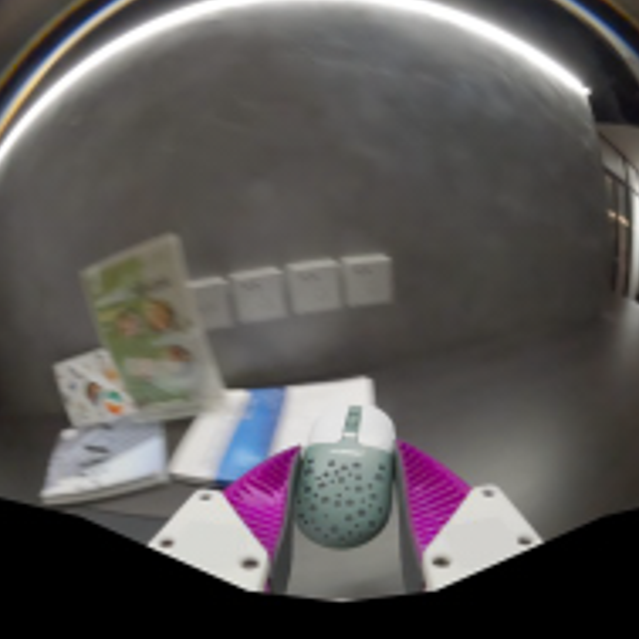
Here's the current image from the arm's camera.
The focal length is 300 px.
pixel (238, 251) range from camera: 50.4cm
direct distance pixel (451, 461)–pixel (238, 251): 48.1cm
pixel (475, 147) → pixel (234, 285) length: 57.1cm
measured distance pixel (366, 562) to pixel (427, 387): 36.2cm
